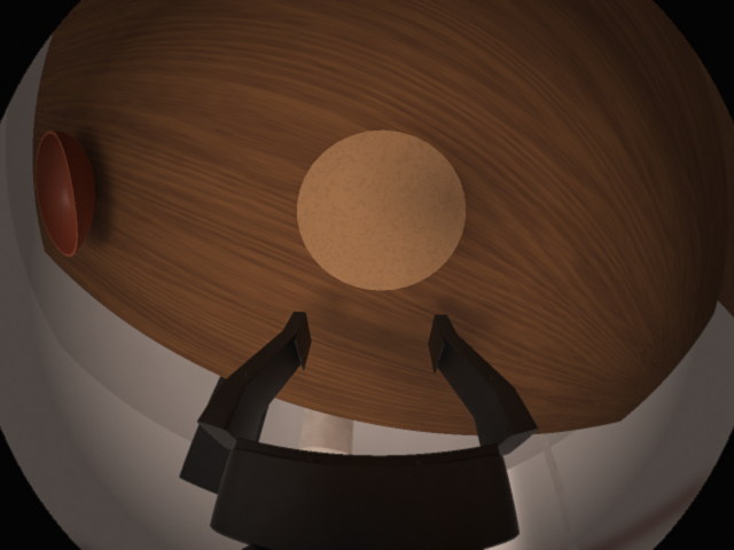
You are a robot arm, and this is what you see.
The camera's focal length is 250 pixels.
### Is the coaster @ <381, 210> less than 200 millimeters from the camera?
A: Yes
B: No
A: Yes

### Is the point at <200, 173> less than 200 millimeters from the camera?
A: Yes
B: No
A: Yes

### Is the point at <567, 331> less than 90 millimeters from the camera?
A: No
B: Yes
A: No

### Is the point at <153, 235> less than 300 millimeters from the camera?
A: No
B: Yes
B: Yes

### Is the point at <529, 375> less than 400 millimeters from the camera?
A: Yes
B: No
A: Yes

### Is the point at <186, 320> less than 100 millimeters from the camera?
A: No
B: Yes
A: No

